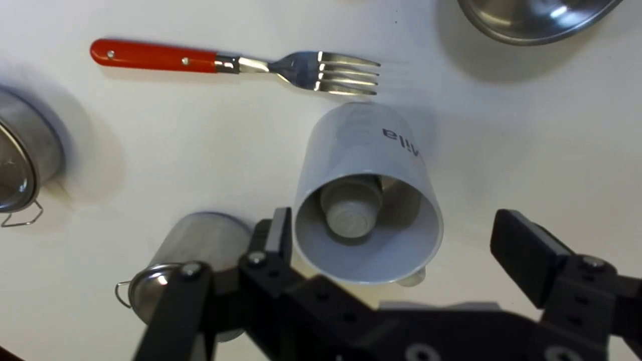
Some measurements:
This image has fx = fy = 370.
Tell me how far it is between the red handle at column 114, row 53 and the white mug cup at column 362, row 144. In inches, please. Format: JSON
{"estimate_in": 6.9}
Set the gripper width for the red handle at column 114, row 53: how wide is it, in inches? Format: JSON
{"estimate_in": 0.6}
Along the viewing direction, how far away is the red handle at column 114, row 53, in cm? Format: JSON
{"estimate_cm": 24.3}
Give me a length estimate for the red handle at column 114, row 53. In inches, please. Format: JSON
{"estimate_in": 3.2}
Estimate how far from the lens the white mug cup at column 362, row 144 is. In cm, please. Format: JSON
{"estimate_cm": 20.7}
